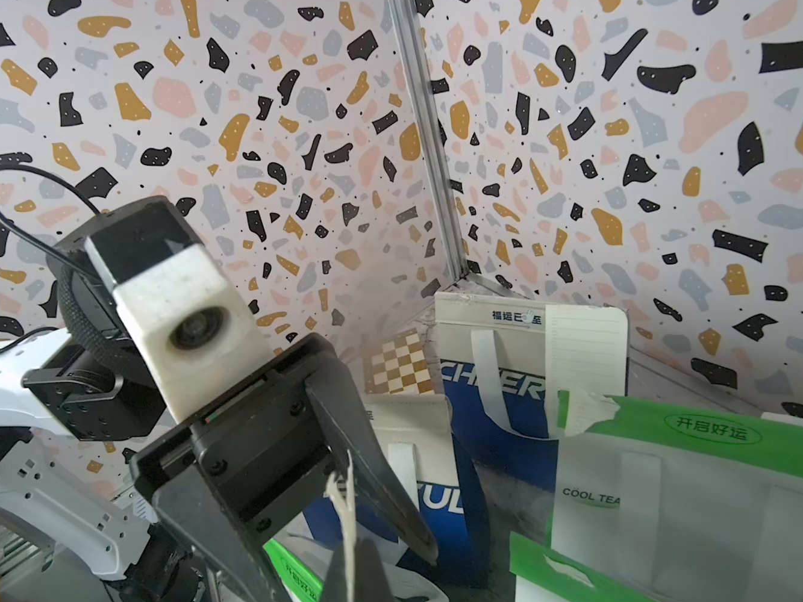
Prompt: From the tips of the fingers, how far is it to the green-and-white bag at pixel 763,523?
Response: 13.2 in.

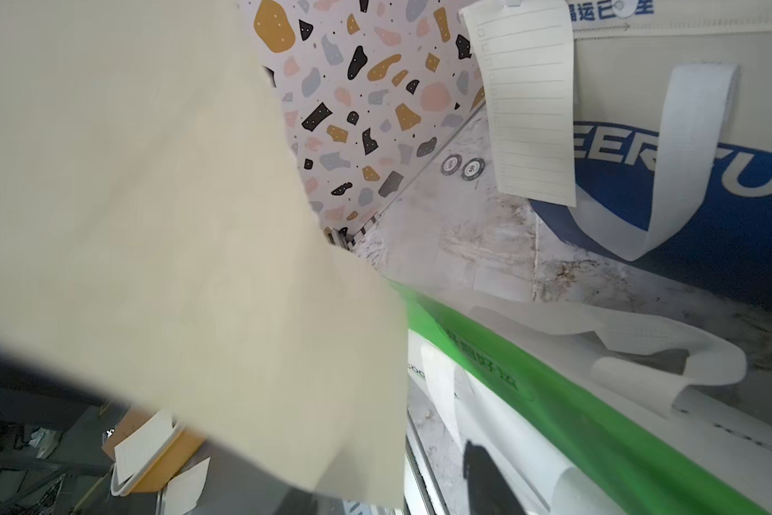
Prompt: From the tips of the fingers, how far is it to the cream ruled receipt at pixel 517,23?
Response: 9.7 in.

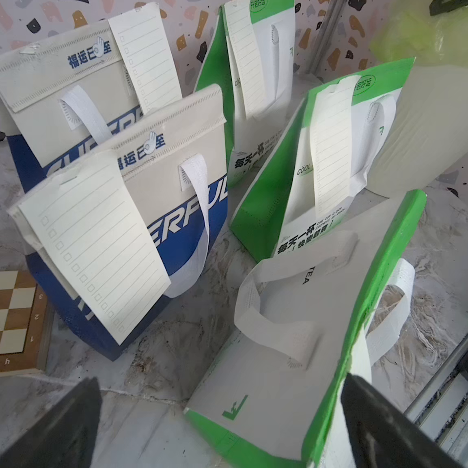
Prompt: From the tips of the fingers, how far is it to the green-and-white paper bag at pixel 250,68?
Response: 16.4 in.

